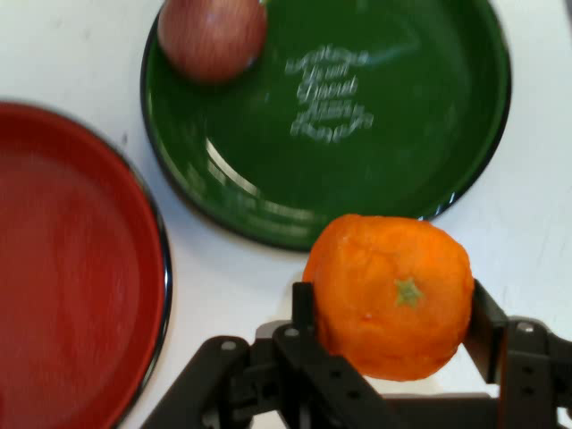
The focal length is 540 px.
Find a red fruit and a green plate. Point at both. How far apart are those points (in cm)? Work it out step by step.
Red fruit: pixel (212, 37), depth ≈ 31.7 cm
Green plate: pixel (419, 161), depth ≈ 34.5 cm
Gap in the image plane ≈ 14.6 cm
Depth gap = 34.5 - 31.7 = 2.8 cm
Distance = √(gap in the image plane² + depth gap²) = √(14.6² + 2.8²) = 14.9 cm
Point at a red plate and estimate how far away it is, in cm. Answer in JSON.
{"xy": [72, 286], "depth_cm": 35.0}
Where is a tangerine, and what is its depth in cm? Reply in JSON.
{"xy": [391, 298], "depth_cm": 15.4}
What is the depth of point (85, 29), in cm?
38.9
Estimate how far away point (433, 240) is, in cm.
16.5
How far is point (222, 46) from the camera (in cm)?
32.1
